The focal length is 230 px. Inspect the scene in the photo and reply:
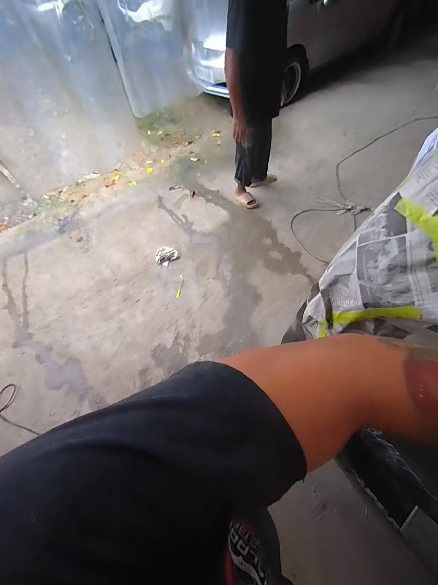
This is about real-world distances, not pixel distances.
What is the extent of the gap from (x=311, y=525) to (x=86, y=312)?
1697 mm

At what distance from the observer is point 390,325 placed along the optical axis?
35.2 centimetres

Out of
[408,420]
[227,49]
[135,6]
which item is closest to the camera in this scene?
[408,420]

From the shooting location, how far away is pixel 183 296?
165.0cm

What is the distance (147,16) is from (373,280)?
2687mm

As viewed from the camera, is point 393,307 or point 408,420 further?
point 393,307

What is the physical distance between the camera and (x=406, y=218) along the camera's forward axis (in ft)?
1.046

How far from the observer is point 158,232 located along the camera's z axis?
1974mm

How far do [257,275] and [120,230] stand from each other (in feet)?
4.219

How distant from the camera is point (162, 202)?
222.6 cm

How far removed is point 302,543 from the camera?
0.971 m

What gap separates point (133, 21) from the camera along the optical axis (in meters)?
1.760

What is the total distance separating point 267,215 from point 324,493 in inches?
72.09

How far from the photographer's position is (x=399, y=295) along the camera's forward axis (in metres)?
0.309

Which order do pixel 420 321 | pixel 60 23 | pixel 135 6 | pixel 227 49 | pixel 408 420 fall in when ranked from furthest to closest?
pixel 135 6 → pixel 60 23 → pixel 227 49 → pixel 420 321 → pixel 408 420

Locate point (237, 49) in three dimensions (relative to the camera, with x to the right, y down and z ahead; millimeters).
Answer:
(92, -1210, 1170)

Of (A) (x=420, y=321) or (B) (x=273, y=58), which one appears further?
(B) (x=273, y=58)

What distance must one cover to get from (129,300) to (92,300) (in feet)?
0.859

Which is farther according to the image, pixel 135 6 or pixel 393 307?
pixel 135 6

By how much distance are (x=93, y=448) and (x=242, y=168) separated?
6.488 ft

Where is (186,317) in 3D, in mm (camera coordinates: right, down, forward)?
(-218, 165, 1574)

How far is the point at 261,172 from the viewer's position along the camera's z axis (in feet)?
6.417

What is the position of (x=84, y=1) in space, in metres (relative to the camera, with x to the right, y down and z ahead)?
(-0.872, -1.885, 1.523)
